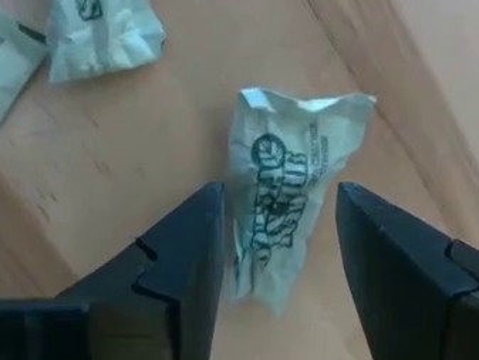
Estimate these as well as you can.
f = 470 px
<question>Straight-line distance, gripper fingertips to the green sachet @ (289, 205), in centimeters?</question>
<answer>Close to 0.2 centimeters.</answer>
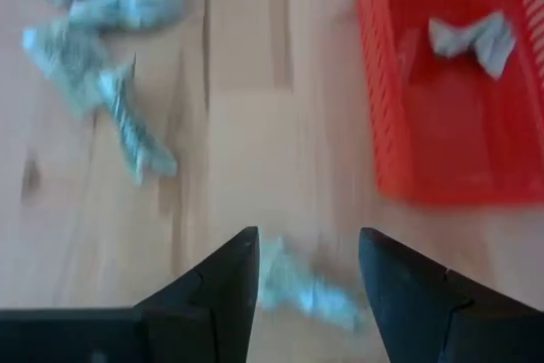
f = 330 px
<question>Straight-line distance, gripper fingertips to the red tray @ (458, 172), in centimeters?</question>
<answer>Close to 9.3 centimeters.</answer>
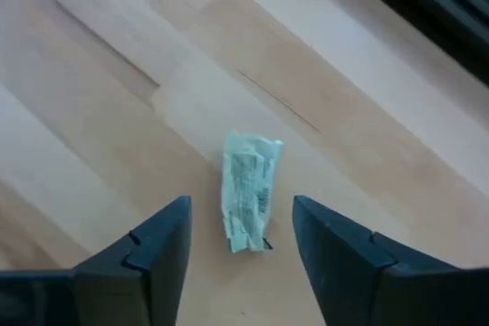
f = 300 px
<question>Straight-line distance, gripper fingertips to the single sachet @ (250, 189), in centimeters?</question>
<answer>Close to 4.1 centimeters.</answer>
